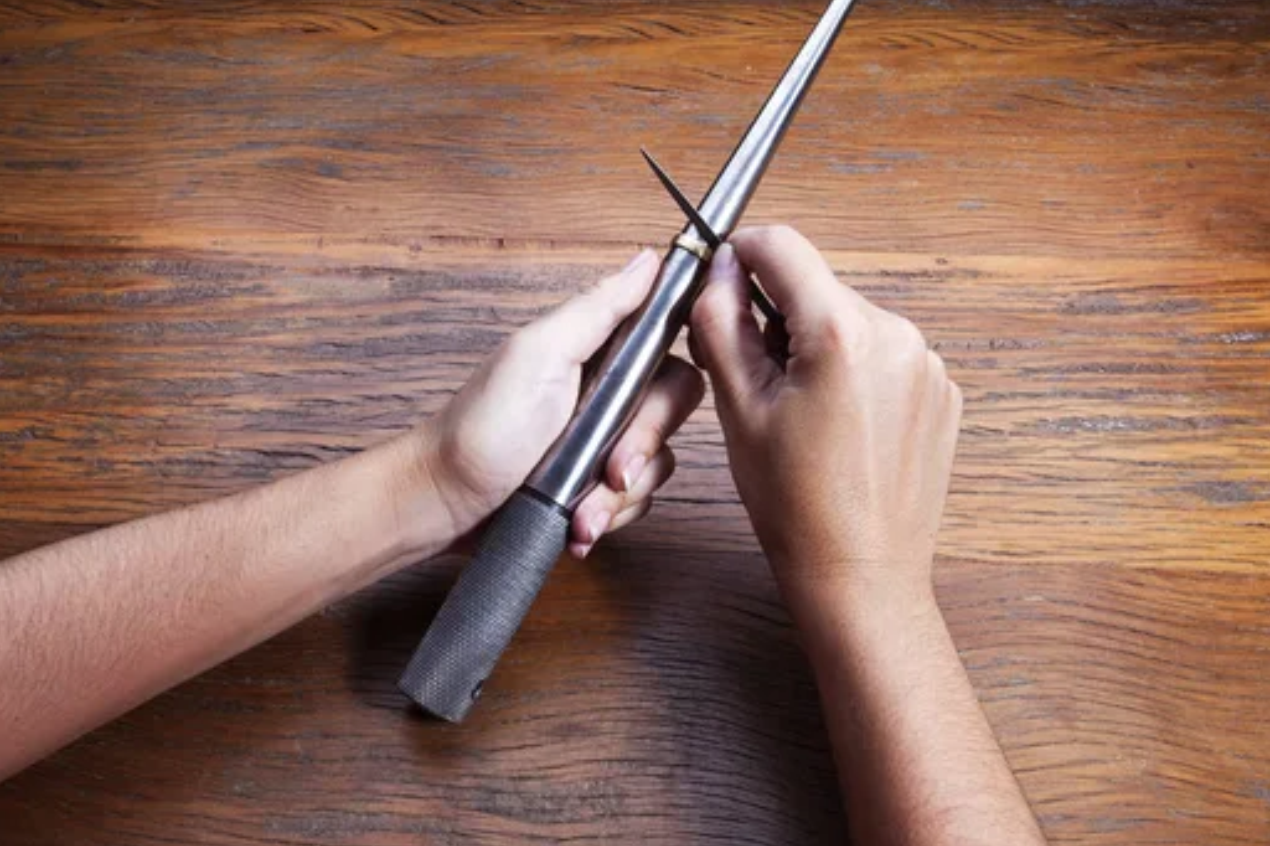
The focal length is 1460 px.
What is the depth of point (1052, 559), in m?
0.591
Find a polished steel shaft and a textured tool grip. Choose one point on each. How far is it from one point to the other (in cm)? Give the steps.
Polished steel shaft: at (680, 274), depth ≈ 56.3 cm
Textured tool grip: at (487, 606), depth ≈ 52.9 cm
Offset in the image plane ≈ 14.3 cm
Depth offset = 56.3 − 52.9 = 3.4 cm
Total distance = √(offset in the image plane² + depth offset²) = √(14.3² + 3.4²) = 14.7 cm
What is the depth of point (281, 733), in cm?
56.1
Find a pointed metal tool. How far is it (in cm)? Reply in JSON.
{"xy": [601, 410], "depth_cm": 54.6}
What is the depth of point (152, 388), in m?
0.633
